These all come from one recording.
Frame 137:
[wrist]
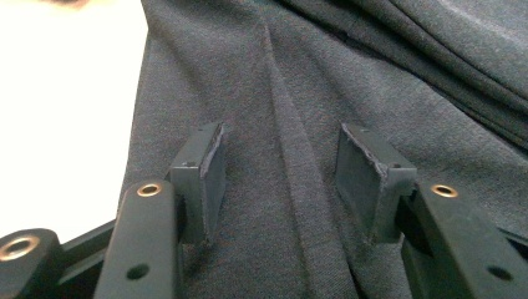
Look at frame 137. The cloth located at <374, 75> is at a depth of 131 mm.
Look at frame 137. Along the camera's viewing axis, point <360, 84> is 127 mm out.
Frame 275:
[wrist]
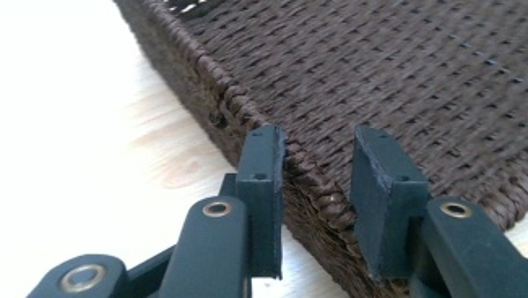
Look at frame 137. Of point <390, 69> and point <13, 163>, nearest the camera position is point <13, 163>.
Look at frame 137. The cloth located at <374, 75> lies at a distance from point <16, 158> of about 163 mm.
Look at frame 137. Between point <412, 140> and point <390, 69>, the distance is 40 mm.
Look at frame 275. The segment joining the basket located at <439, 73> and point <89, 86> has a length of 260 mm.
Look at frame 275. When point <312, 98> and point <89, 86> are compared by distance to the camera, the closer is point <312, 98>.
